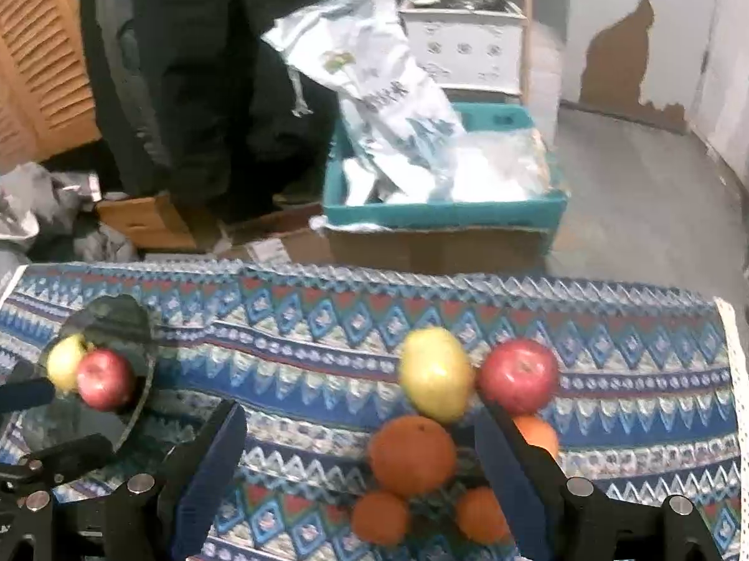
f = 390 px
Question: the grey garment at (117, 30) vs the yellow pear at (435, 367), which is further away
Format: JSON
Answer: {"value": "grey garment"}

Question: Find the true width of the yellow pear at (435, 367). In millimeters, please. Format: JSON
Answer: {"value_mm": 58}

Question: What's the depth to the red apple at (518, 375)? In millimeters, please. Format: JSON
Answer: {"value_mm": 284}

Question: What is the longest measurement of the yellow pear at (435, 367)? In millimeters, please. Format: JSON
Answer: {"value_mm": 82}

